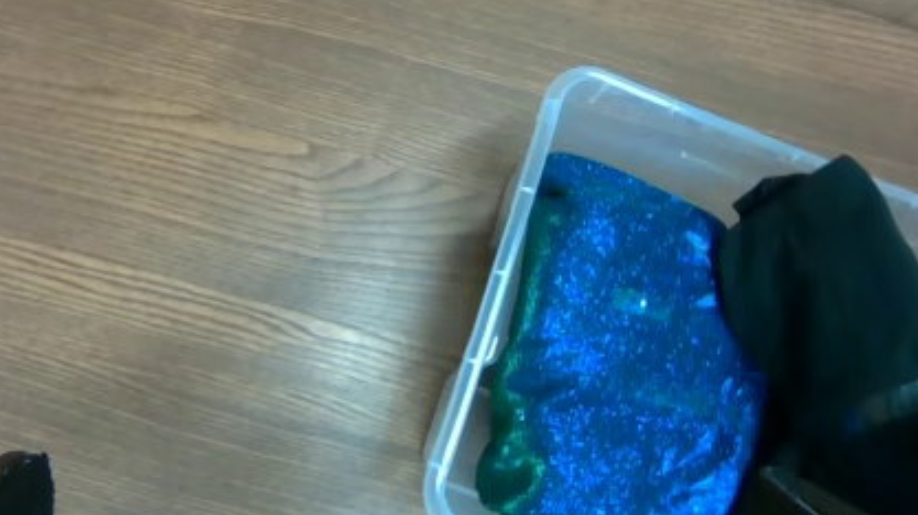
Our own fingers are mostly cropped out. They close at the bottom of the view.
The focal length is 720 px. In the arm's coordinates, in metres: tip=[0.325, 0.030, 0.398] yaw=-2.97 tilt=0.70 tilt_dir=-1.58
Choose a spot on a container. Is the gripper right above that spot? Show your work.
Container: at (606, 119)
Going straight down, the gripper lands at: (302, 425)
Error right in the image ≈ 0.179 m
Error up in the image ≈ 0.187 m
Image right, in the arm's axes = (cos(yaw), sin(yaw)) = (cos(-2.97), sin(-2.97)) = (-0.985, -0.171)
Image up, in the arm's axes = (-sin(yaw), cos(yaw)) = (0.171, -0.985)
Move = error right * image right + error up * image up = 0.179 * (-0.985, -0.171) + 0.187 * (0.171, -0.985) = (-0.144, -0.215) m
Target = tip + move = (0.325, 0.030) + (-0.144, -0.215) = (0.181, -0.185) m
Distance to move = sqrt((-0.144)^2 + (-0.215)^2) = 0.259 m
Lined up (within 0.02 m)? 0.259 >= 0.02, so no
